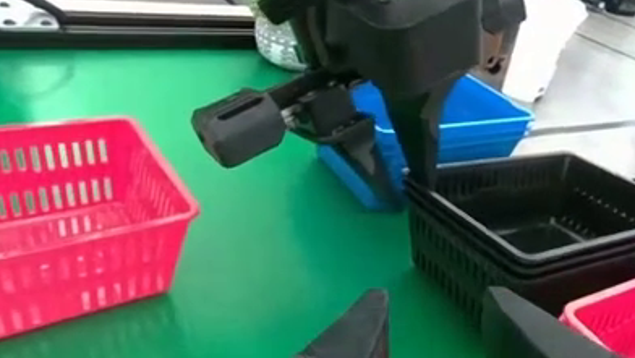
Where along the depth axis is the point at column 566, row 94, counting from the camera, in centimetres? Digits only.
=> 334.6
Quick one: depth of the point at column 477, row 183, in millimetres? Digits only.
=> 341
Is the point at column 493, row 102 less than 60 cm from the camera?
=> yes
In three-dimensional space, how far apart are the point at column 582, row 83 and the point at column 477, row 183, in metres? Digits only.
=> 3.796
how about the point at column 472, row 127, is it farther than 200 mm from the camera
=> yes
